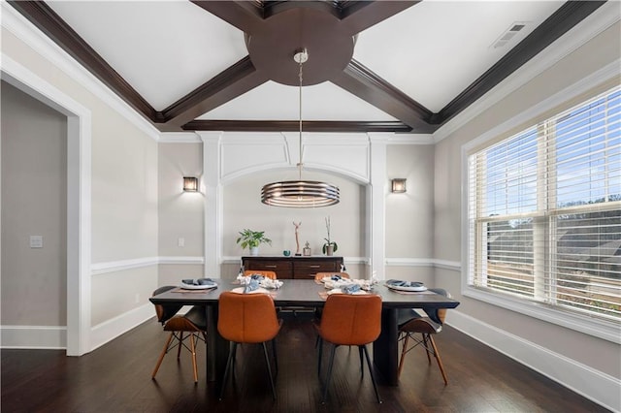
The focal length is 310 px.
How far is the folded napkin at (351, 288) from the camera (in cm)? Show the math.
Edges: (341, 290), (360, 288)
Real size ≈ 15.2 cm
Size in pixels = sqrt((360 - 341)^2 + (290 - 288)^2) = 19 px
Depth = focal length * real size / size in pixels = 310 * 15.2 / 19 = 248.0 cm
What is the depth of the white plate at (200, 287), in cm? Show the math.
Edges: (179, 286), (217, 287)
Real size ≈ 33.7 cm
Size in pixels = sqrt((217 - 179)^2 + (287 - 286)^2) = 38 px
Depth = focal length * real size / size in pixels = 310 * 33.7 / 38 = 274.9 cm
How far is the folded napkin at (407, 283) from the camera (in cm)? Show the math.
Edges: (386, 281), (424, 285)
Real size ≈ 34.7 cm
Size in pixels = sqrt((424 - 386)^2 + (285 - 281)^2) = 38 px
Depth = focal length * real size / size in pixels = 310 * 34.7 / 38 = 283.1 cm
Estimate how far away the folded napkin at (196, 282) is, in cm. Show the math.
Edges: (182, 282), (215, 281)
Real size ≈ 30.3 cm
Size in pixels = sqrt((215 - 182)^2 + (282 - 281)^2) = 33 px
Depth = focal length * real size / size in pixels = 310 * 30.3 / 33 = 284.6 cm
